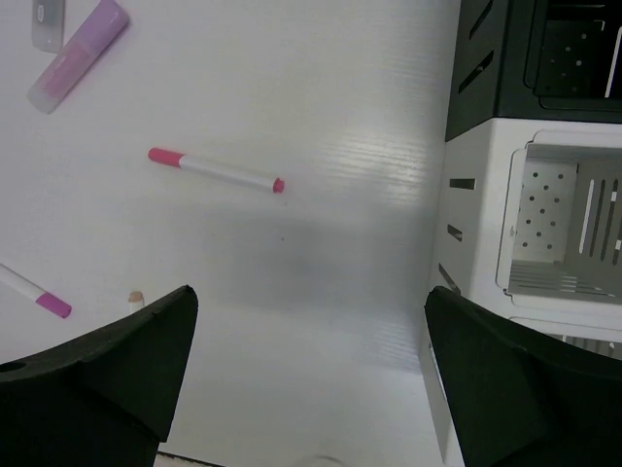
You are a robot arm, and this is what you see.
**Figure out the distance from the fingertips to the rack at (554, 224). (Unit: millimetres)**
223 millimetres

**What forward distance along the tool axis separates the fingertips from the pen? (Unit: millimetres)**
180 millimetres

**Advance the TCP 57 millimetres along its approach direction: would it remain short of the black holder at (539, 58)? Write 1 for yes and 0 for no.**
1

**Relative to the gripper, is the pen on the left? Write 1 for yes and 0 for no.**
1

